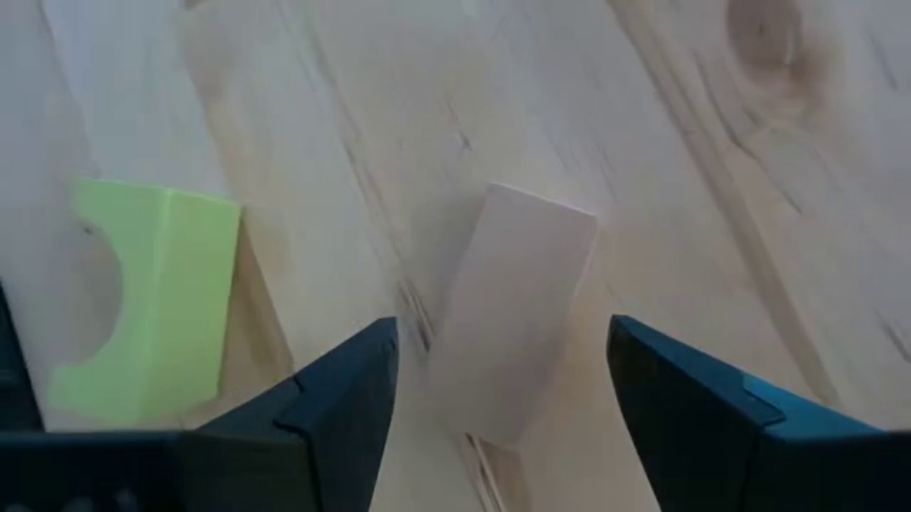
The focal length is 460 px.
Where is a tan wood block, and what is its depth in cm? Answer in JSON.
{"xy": [508, 312], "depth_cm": 11.5}
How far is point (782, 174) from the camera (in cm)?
11.7
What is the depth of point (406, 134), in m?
0.136
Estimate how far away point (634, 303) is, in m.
0.122
